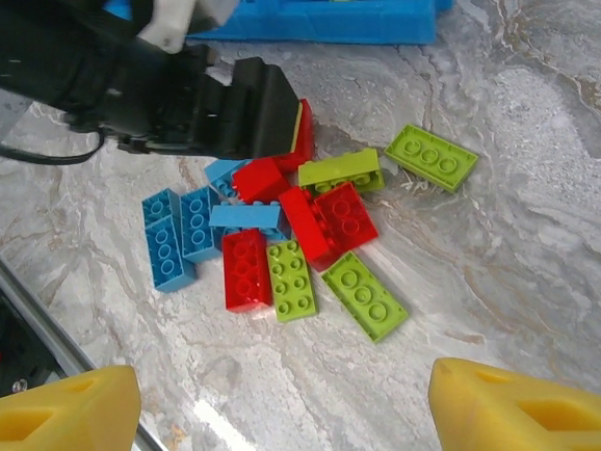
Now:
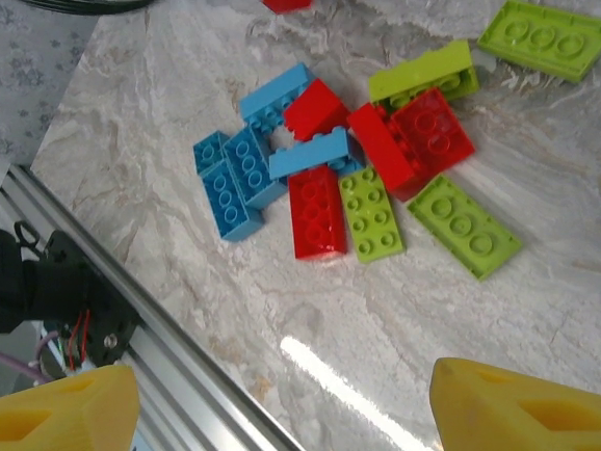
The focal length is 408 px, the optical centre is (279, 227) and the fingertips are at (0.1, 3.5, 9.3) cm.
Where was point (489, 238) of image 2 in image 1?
[384, 307]
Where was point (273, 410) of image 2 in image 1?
out of view
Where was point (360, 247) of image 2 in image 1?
[279, 308]
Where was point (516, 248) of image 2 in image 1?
[404, 318]
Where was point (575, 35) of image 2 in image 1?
[451, 159]
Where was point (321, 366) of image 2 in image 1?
[236, 416]
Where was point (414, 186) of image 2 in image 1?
[328, 259]
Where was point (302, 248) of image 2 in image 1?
[231, 299]
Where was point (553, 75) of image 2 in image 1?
[436, 185]
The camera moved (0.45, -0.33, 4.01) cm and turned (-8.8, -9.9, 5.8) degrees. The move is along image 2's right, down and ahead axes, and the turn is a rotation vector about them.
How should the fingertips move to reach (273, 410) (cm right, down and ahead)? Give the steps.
Match in image 1: out of view, so can't triangulate
Depth by eye ≈ 30.0 cm
Right of the camera ≈ -0.4 cm
Down from the camera ≈ 13.7 cm
From the fingertips = (right, down, depth) - fingertips = (-0.4, 13.7, 30.0) - (0.1, 3.5, 9.3) = (-0.5, 10.2, 20.7) cm
Between the fingers? no
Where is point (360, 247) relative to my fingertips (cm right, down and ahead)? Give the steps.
Match in image 1: (279, 308)
Lens distortion: small
With the camera's turn undone = (279, 308) rotated by (8.8, 9.9, -5.8) degrees = (355, 241)
Shift in y = 241 - 247 = -6 px, too small to triangulate
Depth by eye ≈ 27.5 cm
Right of the camera = (x - centre x) * depth / focal length = (360 - 279) * 27.5 / 408 = 5.5 cm
Down from the camera = (y - centre y) * depth / focal length = (247 - 227) * 27.5 / 408 = 1.3 cm
From the fingertips = (right, down, depth) - fingertips = (5.5, 1.3, 27.5) - (0.1, 3.5, 9.3) = (5.4, -2.2, 18.2) cm
Between the fingers? no
